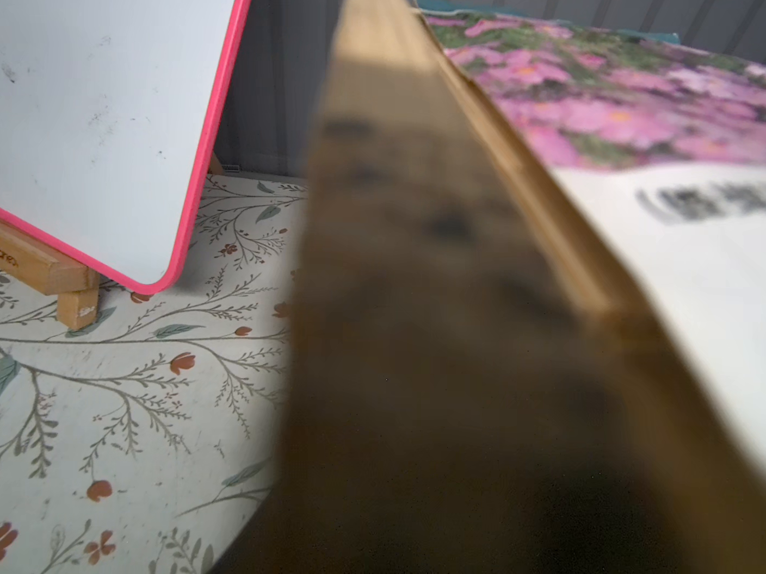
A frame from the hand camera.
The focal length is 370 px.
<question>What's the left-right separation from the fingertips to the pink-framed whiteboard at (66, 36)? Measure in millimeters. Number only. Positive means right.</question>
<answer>-211</answer>
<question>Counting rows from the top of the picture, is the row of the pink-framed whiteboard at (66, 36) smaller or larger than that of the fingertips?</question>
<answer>smaller</answer>
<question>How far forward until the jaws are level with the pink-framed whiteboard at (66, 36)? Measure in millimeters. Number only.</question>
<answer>192</answer>
